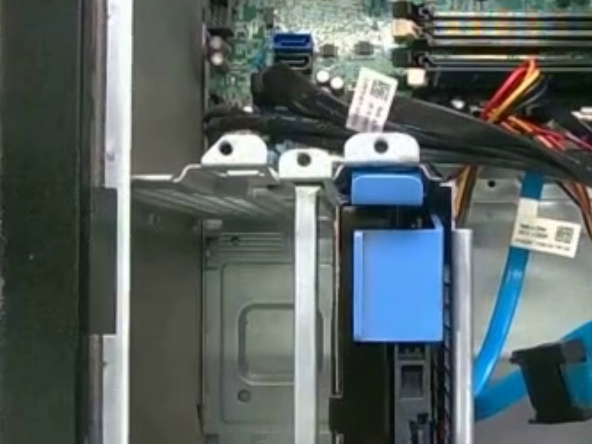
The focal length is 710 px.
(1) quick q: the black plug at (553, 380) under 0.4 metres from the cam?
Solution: Yep.
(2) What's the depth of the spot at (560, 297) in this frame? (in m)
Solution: 0.307 metres.
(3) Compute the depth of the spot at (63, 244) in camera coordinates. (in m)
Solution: 0.155 metres.
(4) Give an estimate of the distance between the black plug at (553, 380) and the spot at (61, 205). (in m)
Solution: 0.135 metres.
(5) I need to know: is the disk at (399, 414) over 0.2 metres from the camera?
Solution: Nope.
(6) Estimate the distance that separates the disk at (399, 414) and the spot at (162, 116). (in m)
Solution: 0.123 metres.
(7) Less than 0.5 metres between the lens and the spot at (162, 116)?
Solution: Yep.
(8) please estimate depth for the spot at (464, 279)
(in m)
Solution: 0.170 metres.
